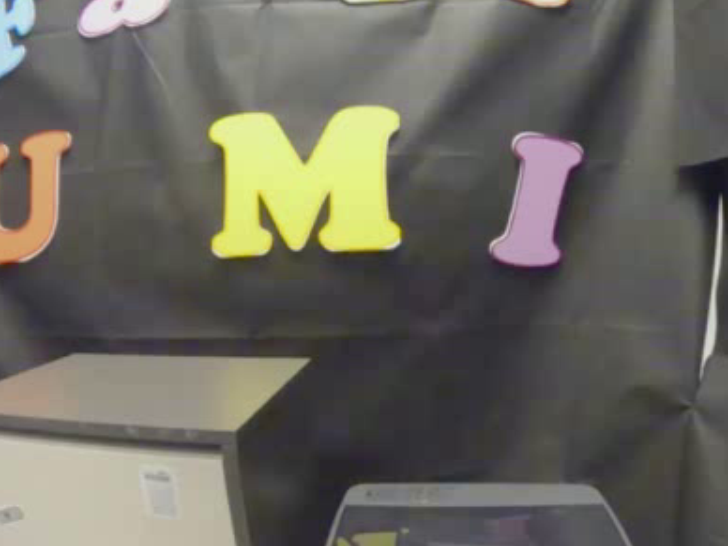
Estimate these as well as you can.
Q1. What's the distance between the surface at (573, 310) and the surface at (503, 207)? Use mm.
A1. distance from the surface at (573, 310) to the surface at (503, 207) is roughly 265 mm

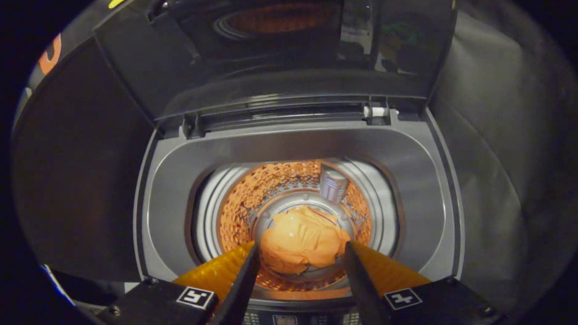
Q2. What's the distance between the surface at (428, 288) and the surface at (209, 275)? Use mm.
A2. distance from the surface at (428, 288) to the surface at (209, 275) is roughly 123 mm

